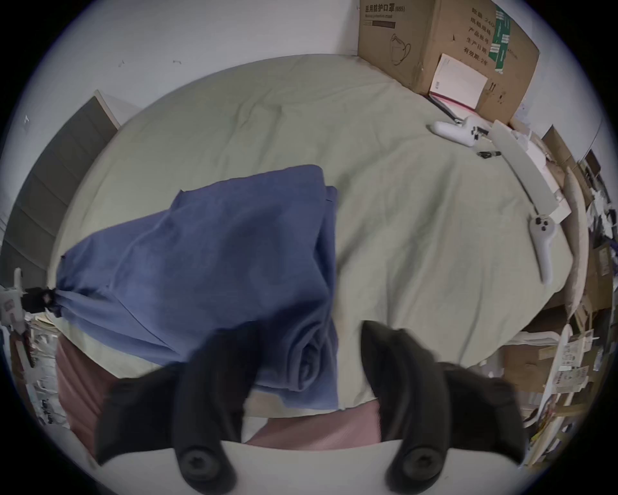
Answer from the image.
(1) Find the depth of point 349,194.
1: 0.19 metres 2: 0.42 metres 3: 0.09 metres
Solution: 1
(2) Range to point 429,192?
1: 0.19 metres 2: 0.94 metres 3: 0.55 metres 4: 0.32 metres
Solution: 1
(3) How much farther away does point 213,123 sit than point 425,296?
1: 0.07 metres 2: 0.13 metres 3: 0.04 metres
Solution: 2
